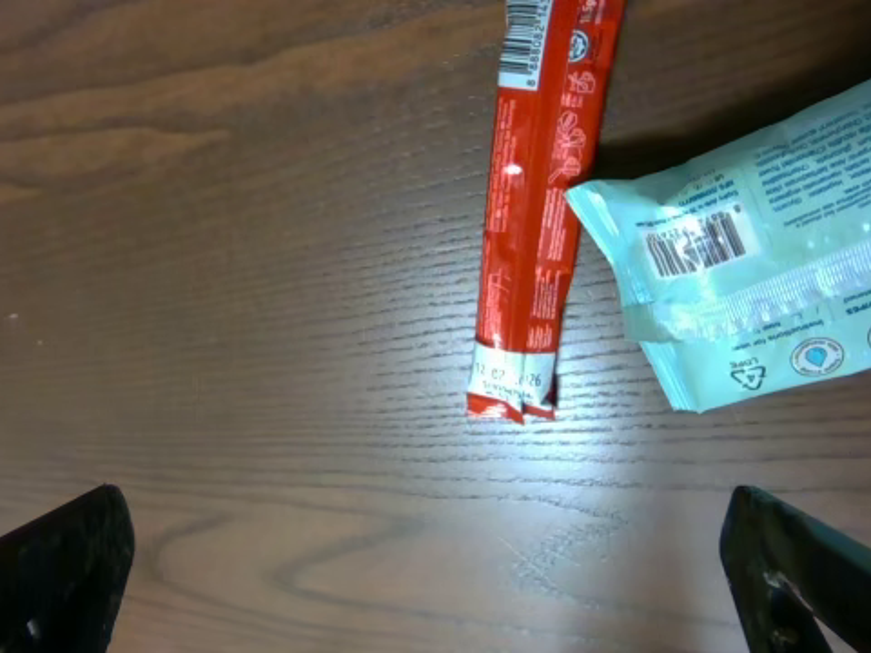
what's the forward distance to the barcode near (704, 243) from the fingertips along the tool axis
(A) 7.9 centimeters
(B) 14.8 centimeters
(A)

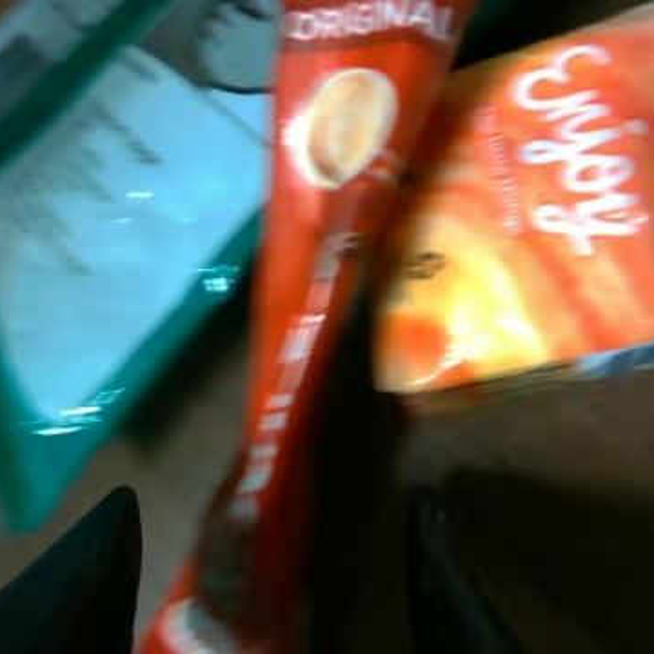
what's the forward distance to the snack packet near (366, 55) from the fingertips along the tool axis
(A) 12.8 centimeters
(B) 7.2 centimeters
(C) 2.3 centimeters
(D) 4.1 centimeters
(C)

